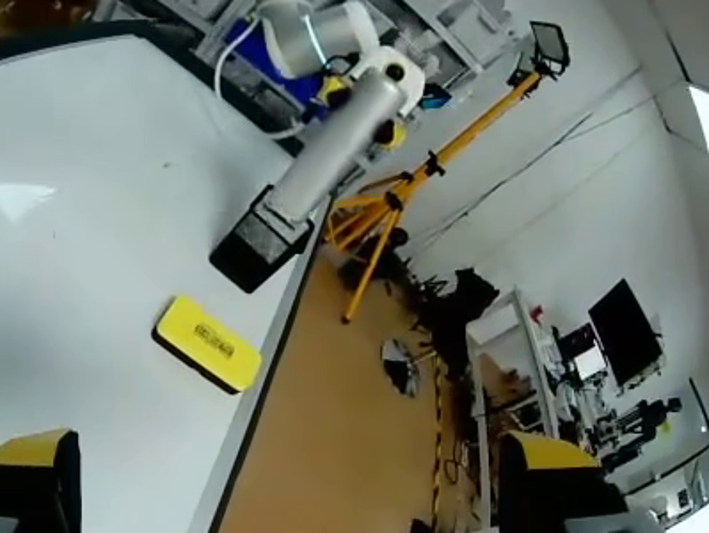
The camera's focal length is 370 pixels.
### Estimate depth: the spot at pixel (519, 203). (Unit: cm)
260.1 cm.

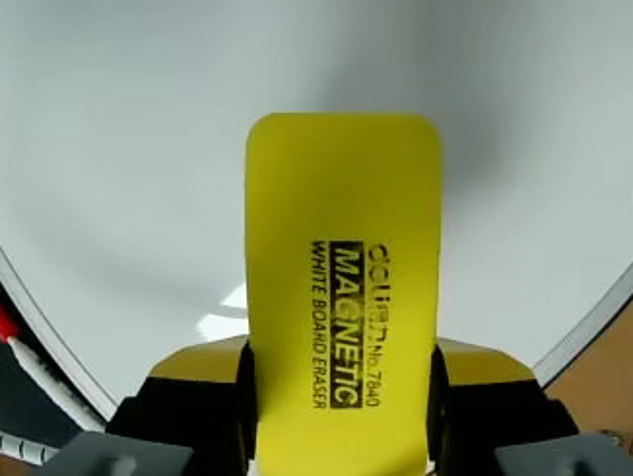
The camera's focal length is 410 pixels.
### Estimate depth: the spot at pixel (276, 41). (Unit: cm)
18.2 cm.

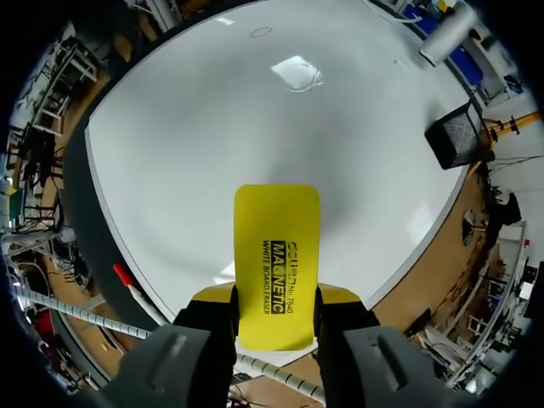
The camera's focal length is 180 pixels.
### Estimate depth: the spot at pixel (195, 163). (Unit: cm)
18.7 cm.

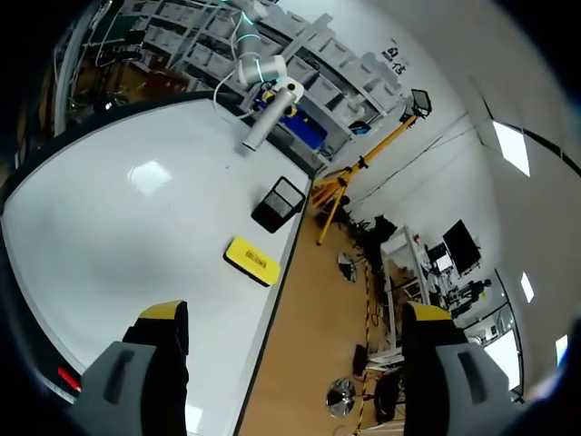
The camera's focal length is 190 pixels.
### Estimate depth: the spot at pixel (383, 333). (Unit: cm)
185.0 cm.

